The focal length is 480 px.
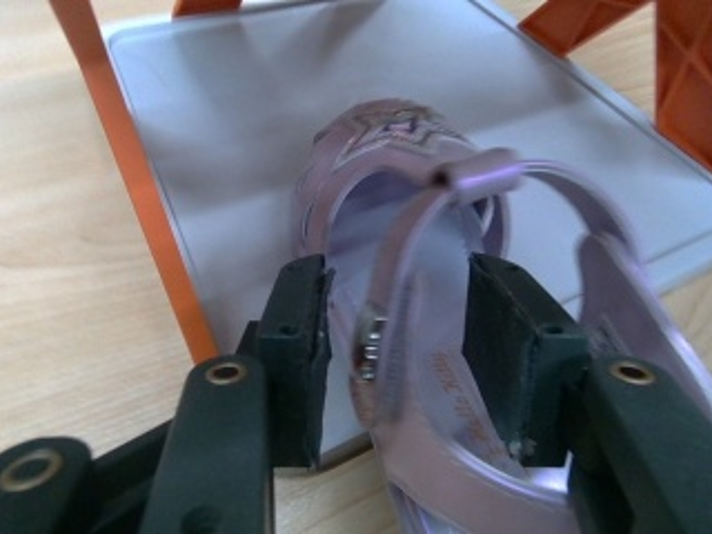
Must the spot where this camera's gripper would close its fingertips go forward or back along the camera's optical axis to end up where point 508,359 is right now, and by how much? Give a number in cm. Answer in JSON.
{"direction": "back", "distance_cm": 3.2}

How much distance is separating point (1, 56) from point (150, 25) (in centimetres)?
8.1

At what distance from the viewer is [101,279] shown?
0.579ft

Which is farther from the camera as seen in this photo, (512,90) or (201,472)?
(512,90)

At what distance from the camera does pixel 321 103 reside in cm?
23.7

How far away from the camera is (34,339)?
0.160 meters

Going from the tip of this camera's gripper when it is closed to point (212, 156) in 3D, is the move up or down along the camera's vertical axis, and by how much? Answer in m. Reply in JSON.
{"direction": "up", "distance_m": 0.055}

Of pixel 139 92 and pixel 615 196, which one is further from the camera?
pixel 139 92

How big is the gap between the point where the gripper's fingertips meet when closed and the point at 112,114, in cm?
8.0

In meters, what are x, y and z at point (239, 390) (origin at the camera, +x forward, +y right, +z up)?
(0.066, -0.016, -0.017)

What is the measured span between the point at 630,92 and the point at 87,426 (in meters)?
0.315

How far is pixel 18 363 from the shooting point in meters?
0.155

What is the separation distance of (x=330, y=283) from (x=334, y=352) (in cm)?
5.4

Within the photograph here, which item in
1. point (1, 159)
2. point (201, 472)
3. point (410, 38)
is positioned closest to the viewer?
point (201, 472)

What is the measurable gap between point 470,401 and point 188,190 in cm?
13.8

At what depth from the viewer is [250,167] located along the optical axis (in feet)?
0.675

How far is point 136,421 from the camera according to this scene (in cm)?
14.6

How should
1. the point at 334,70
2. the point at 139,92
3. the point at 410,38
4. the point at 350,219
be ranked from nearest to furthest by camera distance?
the point at 350,219
the point at 139,92
the point at 334,70
the point at 410,38

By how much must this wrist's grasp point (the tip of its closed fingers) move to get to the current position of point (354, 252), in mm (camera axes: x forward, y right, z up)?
(48, -8, 12)

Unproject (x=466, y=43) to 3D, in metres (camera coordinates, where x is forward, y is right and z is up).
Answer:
(0.282, 0.064, 0.131)

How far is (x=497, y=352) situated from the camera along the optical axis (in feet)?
0.284

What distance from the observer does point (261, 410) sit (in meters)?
0.062

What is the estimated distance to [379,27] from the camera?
0.939 ft

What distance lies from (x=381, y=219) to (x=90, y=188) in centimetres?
12.9

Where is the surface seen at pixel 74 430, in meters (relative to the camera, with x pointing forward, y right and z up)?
(0.143, -0.085, -0.049)

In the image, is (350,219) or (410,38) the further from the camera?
(410,38)

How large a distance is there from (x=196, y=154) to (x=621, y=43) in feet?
0.930
